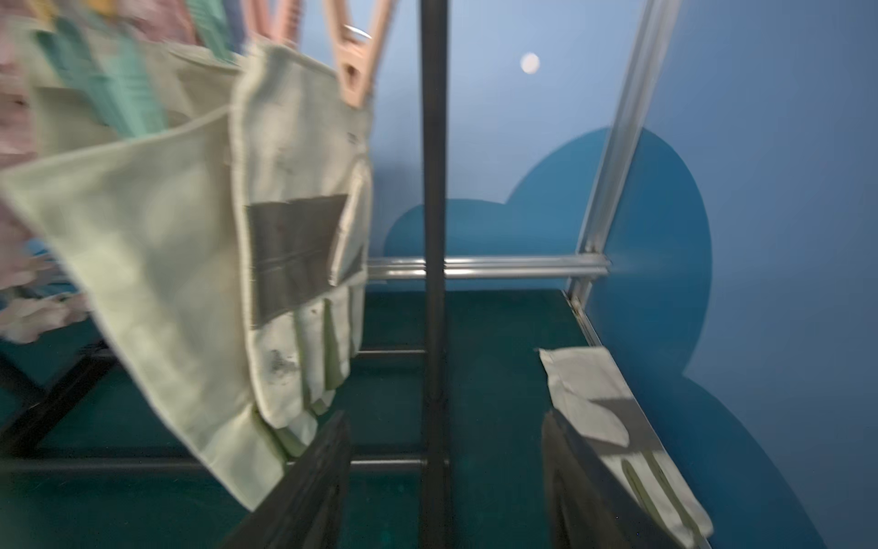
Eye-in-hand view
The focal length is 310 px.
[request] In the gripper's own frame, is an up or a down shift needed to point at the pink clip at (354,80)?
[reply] up
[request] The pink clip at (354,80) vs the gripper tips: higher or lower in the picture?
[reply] higher
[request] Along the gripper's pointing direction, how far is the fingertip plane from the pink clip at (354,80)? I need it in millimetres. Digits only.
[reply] 133
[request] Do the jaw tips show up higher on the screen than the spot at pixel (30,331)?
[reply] no
